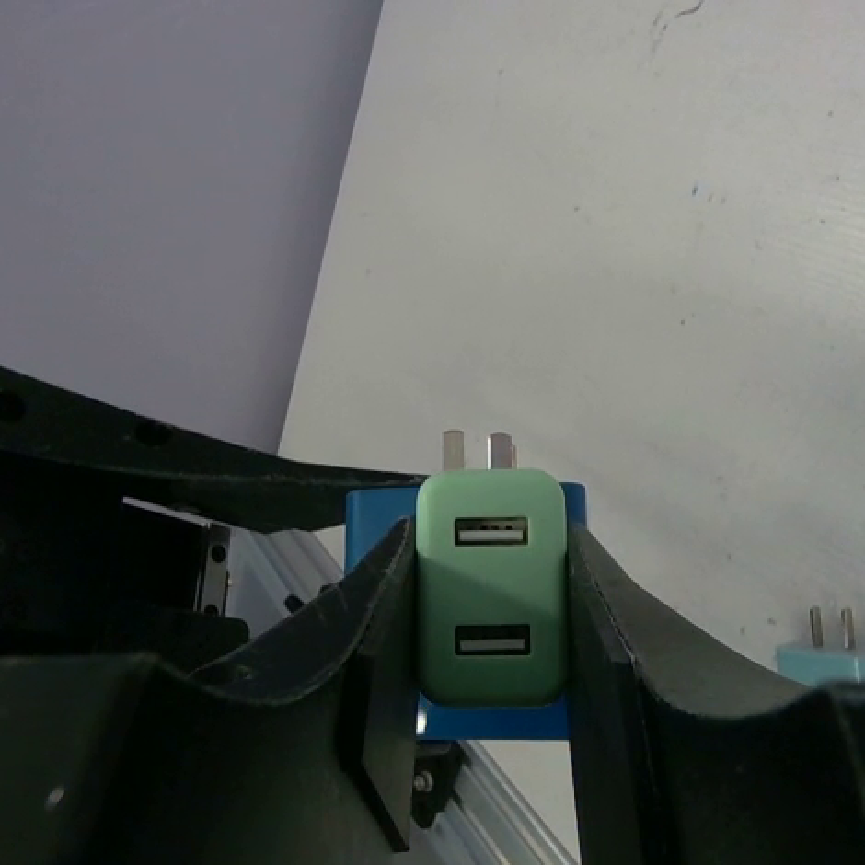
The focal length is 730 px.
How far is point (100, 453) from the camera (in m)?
0.182
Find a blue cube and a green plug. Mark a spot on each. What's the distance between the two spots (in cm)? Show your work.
Blue cube: at (380, 512), depth ≈ 17.6 cm
Green plug: at (490, 586), depth ≈ 11.7 cm
Gap across the image ≈ 2.8 cm
Depth gap = 17.6 - 11.7 = 5.9 cm
Total distance = sqrt(gap across the image^2 + depth gap^2) = sqrt(2.8^2 + 5.9^2) = 6.5 cm
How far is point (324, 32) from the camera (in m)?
0.582
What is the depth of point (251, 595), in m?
0.719
